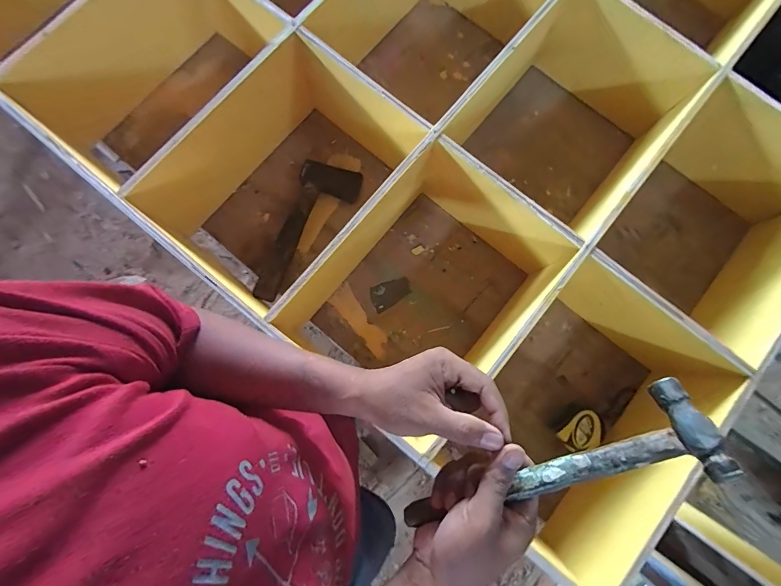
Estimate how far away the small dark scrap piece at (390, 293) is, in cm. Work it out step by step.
Edges: (371, 302), (409, 282)
Real span ≈ 8.7 cm
Span in pixels = √((409 − 371)² + (302 − 282)²) = 43 px
Focal length ≈ 360 px
Distance = focal length × real span / span in pixels = 360 × 8.7 / 43 = 72.8 cm
